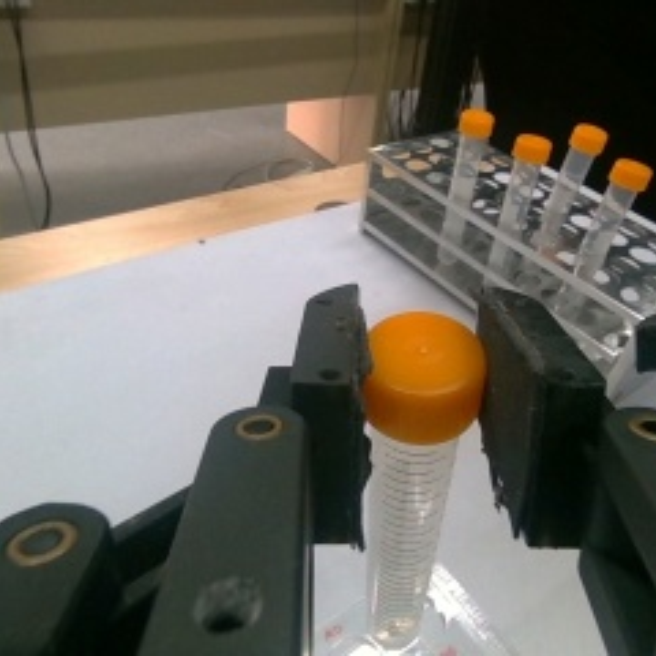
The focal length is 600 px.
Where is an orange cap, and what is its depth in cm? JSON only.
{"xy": [425, 381], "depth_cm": 9.0}
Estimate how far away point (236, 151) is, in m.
2.234
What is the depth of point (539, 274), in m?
0.374
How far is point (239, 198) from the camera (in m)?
0.566
